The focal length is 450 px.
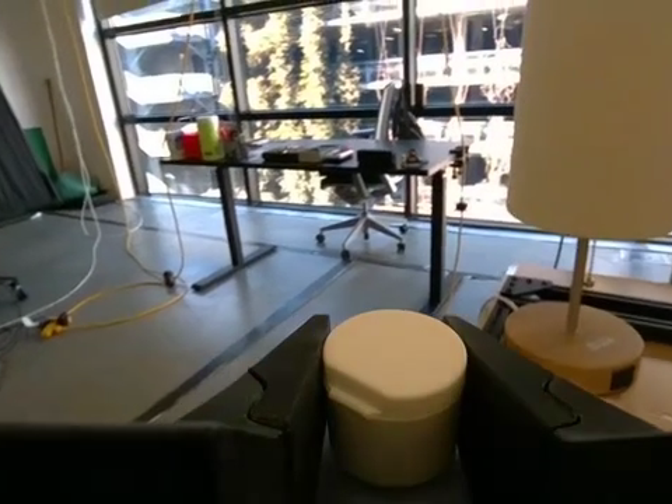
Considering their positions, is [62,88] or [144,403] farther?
[62,88]

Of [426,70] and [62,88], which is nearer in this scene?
[426,70]

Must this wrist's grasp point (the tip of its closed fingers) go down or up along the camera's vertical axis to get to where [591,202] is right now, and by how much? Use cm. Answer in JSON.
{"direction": "up", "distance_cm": 6.3}

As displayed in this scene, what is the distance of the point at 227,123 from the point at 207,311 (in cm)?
98.7

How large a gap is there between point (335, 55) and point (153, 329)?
237.4 centimetres

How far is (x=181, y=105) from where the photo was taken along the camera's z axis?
4.176m

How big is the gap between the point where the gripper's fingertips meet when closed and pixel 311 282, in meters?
2.590

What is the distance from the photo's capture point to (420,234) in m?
3.232

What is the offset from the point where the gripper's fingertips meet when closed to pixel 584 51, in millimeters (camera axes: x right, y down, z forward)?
(186, -180, 246)

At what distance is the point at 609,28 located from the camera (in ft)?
1.121

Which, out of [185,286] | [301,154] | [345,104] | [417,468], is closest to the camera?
[417,468]

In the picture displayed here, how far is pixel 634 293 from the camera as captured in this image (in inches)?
23.61

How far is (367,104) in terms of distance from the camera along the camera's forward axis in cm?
345.5

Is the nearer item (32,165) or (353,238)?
(353,238)

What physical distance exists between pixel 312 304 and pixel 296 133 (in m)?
1.868

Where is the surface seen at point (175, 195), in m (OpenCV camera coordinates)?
(-1.608, -0.569, 4.565)

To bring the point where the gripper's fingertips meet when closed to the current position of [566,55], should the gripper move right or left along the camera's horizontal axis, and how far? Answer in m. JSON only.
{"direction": "right", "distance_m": 0.175}

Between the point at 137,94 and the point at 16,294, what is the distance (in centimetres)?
240.1

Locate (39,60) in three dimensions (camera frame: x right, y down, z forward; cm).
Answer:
(-261.5, -168.8, 400.8)

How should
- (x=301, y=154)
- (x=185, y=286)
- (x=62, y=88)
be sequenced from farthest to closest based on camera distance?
(x=62, y=88) → (x=185, y=286) → (x=301, y=154)

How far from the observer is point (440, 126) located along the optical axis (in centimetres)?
331.4

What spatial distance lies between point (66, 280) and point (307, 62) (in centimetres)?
233.5

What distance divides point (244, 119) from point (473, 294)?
2.582 metres

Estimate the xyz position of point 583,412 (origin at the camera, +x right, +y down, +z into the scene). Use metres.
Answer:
(0.034, 0.022, 0.061)

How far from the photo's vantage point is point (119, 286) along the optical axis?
2801 millimetres

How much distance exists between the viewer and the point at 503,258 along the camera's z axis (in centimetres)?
279.4

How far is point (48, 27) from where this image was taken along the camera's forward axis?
12.835ft
